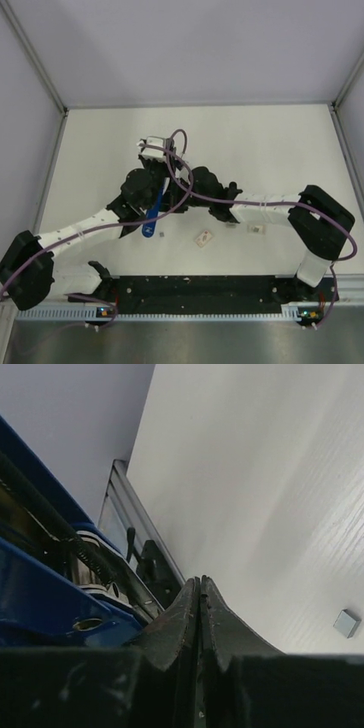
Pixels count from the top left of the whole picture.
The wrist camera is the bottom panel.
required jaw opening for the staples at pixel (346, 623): 0.5 in.
